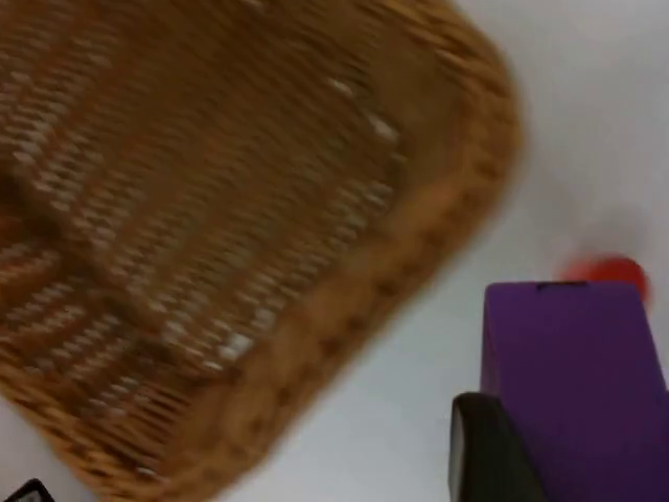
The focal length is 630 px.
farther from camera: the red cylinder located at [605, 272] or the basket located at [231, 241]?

the basket

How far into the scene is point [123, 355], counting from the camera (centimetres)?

37.5 cm

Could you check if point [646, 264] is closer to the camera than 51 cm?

yep

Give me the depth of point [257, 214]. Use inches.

14.5 in

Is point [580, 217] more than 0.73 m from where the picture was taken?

nope

